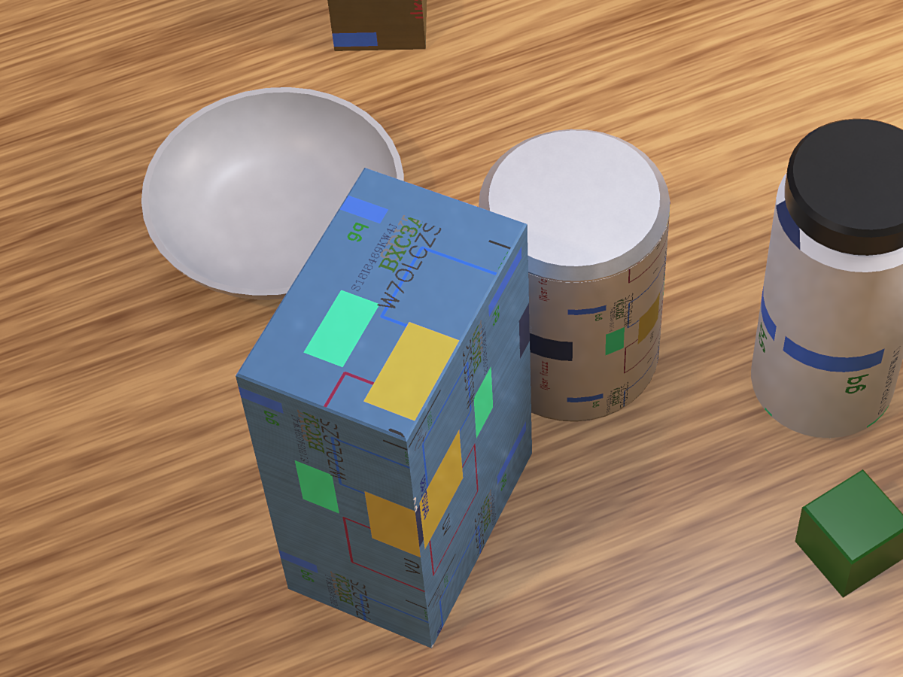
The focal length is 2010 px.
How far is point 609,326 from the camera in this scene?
31.04 inches

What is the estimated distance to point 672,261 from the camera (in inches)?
35.13

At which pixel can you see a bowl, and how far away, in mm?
[258, 185], 921 mm

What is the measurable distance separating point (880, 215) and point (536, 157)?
0.139 m

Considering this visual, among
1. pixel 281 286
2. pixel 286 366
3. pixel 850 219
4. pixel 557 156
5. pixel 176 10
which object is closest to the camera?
pixel 286 366

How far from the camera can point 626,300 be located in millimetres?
779

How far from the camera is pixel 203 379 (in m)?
0.868

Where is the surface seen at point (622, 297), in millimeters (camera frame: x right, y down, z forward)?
(66, -16, 776)

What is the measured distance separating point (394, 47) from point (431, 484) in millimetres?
322

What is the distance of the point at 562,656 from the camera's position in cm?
78.9

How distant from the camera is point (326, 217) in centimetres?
90.9

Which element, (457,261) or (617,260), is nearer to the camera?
(457,261)

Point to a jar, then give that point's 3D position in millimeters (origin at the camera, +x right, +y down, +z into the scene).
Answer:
(834, 282), at (141, -21, 742)

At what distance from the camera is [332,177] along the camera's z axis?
3.021 ft

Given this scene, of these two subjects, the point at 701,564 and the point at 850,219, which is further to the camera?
the point at 701,564

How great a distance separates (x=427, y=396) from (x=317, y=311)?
51 mm

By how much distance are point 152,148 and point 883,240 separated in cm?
37.1

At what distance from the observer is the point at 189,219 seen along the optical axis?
90.7 cm

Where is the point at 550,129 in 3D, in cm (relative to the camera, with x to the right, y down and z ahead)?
(4.6, -9.8, 93.7)
